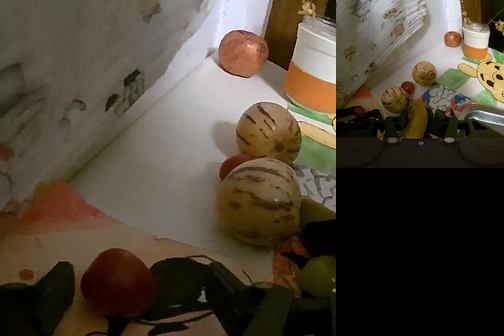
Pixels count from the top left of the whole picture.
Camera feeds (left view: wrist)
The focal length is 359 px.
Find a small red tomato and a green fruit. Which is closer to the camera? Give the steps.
Small red tomato: at (118, 289), depth ~ 14.6 cm
Green fruit: at (322, 273), depth ~ 16.8 cm
Compare the depths: 14.6 < 16.8
Answer: small red tomato
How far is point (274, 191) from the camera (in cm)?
17.9
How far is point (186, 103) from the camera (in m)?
0.340
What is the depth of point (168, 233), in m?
0.204
